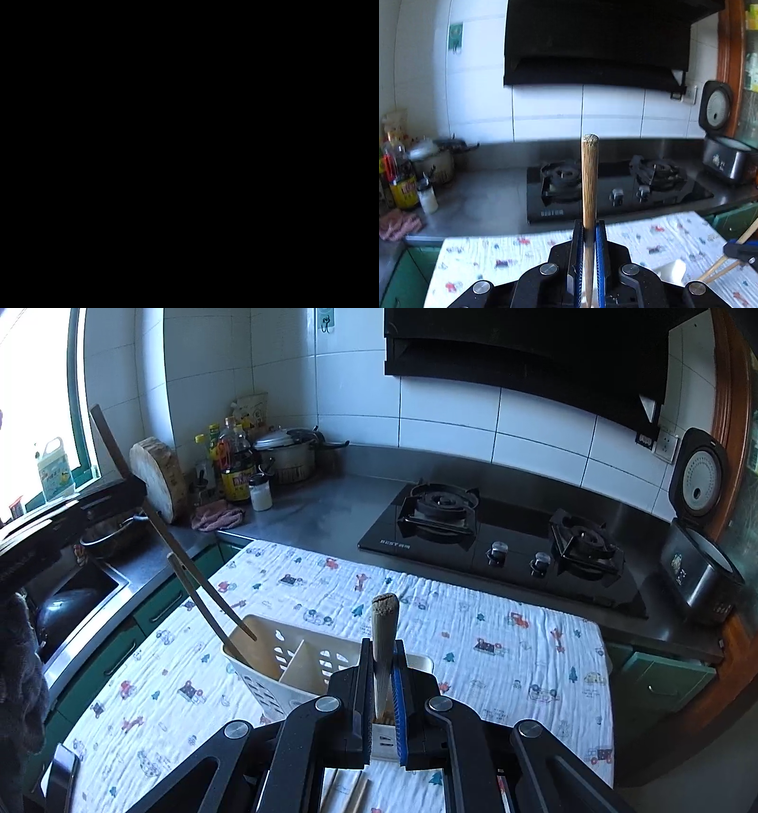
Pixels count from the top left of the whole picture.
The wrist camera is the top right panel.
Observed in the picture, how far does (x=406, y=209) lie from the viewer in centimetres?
62.4

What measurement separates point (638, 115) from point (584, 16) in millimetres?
577

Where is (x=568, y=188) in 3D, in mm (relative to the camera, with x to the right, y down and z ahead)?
(-1, 129, 800)

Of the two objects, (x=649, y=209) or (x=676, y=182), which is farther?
(x=676, y=182)

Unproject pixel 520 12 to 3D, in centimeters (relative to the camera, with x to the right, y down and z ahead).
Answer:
(-21.3, -58.9, 74.4)

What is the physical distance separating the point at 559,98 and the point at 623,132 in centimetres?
37.6

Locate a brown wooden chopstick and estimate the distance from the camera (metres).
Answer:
(589, 184), 0.098 metres

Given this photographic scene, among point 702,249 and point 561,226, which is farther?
point 561,226

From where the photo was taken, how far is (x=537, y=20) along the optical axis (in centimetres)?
77.0

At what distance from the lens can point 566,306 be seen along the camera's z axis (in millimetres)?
58

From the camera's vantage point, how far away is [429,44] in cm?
78.7

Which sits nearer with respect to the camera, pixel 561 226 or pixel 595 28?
pixel 561 226

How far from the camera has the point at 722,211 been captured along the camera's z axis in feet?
2.281

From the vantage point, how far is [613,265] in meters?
0.077

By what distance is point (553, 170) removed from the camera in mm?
870

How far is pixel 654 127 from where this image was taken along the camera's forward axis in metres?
1.121

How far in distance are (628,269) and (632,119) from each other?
1087 millimetres

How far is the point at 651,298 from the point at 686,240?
1.882 feet
